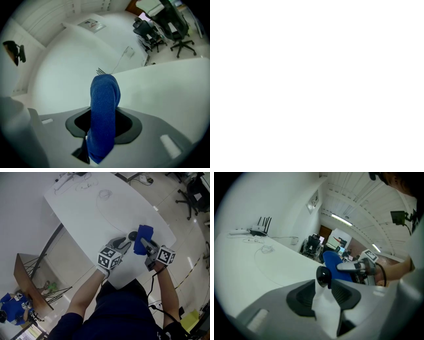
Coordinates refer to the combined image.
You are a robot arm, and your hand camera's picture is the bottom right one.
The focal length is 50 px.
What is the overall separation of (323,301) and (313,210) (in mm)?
1911

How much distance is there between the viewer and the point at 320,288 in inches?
4.76

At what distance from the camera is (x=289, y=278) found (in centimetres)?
16.6

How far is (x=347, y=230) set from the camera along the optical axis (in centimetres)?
306.3

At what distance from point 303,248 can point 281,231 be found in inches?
53.13

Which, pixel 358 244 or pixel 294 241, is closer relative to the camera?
pixel 294 241

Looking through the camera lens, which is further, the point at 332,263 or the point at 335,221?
the point at 335,221

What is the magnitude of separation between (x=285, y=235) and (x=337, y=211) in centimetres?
287.4

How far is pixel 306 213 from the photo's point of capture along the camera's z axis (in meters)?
1.00

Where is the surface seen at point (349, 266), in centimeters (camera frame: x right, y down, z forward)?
(8.4, 3.2, 13.4)

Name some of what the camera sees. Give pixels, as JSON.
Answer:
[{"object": "router", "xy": [259, 231]}]

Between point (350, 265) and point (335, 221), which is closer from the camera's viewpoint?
point (350, 265)

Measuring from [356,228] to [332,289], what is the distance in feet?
12.88

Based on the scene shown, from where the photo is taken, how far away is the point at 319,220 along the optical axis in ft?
10.16

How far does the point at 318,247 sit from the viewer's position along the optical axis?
2.18 metres

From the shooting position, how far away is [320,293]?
0.13 metres

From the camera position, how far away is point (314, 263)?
384mm

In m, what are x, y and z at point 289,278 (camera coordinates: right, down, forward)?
(-0.124, 0.093, 0.166)
